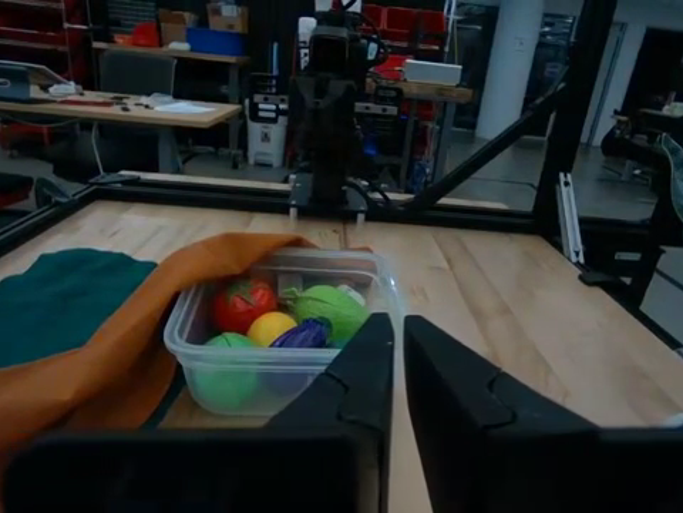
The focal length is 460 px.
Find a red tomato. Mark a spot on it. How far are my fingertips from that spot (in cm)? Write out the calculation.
Where the fingertips would meet: at (398, 341), depth ≈ 11.0 cm
Red tomato: at (242, 305), depth ≈ 38.0 cm
Ahead = object depth - fingertip depth = 38.0 - 11.0 = 27.0 cm
Right of the fingertips ≈ -10.3 cm
Down from the fingertips ≈ 1.8 cm
Straight-line distance = sqrt(ahead^2 + right^2 + down^2) = sqrt(27.0^2 + (-10.3)^2 + 1.8^2) = 29.0 cm
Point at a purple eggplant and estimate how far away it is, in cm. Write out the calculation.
Location: (306, 335)
Edge pixels: (282, 333), (329, 333)
Size in the image = 329 - 282 = 47 px
Real size ≈ 3.5 cm
Distance from the camera = focal length * real size / size in the image = 460 * 3.5 / 47 = 34.3 cm
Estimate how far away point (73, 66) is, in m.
3.754
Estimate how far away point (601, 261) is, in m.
0.734
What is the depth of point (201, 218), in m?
0.690
